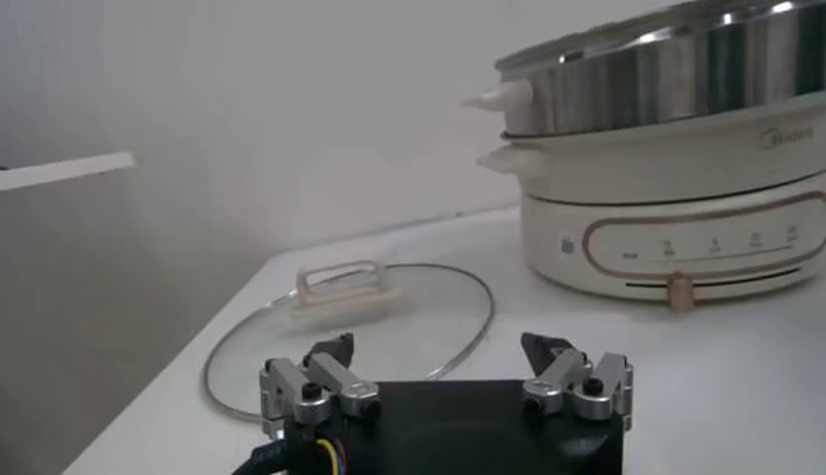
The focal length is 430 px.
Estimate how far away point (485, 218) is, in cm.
71.5
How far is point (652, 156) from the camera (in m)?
0.31
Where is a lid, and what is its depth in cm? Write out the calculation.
Pixel: (420, 324)
Edges: (205, 363), (492, 297)
Size in pixels = √((492 - 205)² + (363 - 297)²) = 294 px
Real size ≈ 29.2 cm
Depth = focal length × real size / size in pixels = 430 × 29.2 / 294 = 42.7 cm
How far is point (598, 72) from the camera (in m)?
0.31
